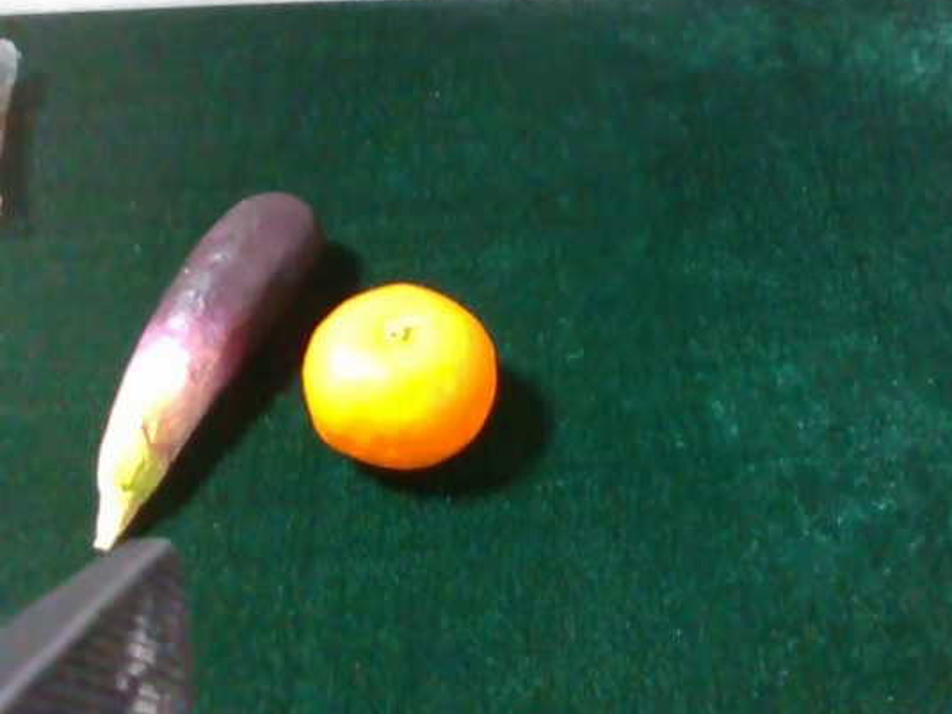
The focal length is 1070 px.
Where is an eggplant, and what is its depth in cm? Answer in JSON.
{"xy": [207, 348], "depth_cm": 43.3}
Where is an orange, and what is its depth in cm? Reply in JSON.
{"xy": [397, 376], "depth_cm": 39.9}
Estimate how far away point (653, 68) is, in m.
0.601
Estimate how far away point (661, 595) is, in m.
0.397
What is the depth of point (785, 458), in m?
0.434
